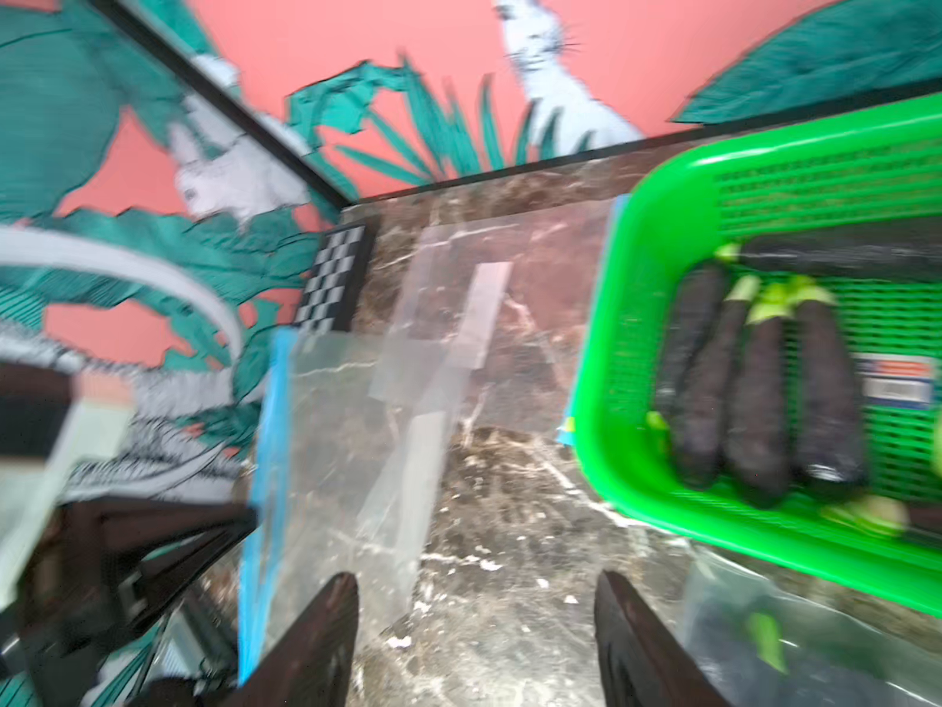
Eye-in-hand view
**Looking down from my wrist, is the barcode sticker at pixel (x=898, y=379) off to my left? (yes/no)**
no

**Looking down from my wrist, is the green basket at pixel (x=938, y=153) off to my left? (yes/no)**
no

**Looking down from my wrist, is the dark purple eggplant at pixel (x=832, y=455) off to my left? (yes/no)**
no

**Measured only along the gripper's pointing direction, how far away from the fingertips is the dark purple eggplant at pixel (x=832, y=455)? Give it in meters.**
0.137 meters

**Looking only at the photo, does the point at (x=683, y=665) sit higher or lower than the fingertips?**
lower

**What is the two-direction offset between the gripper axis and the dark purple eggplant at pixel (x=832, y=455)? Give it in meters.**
0.225 meters to the right, then 0.070 meters down

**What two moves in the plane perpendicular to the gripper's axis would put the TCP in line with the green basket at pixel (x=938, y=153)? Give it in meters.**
0.282 meters to the right, then 0.088 meters up

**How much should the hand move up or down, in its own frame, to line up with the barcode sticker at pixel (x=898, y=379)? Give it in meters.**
0.041 meters down

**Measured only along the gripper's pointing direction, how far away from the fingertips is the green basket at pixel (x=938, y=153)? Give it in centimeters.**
20.8 centimeters

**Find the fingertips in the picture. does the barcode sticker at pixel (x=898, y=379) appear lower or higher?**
higher

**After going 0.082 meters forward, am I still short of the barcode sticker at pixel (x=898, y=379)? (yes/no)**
yes

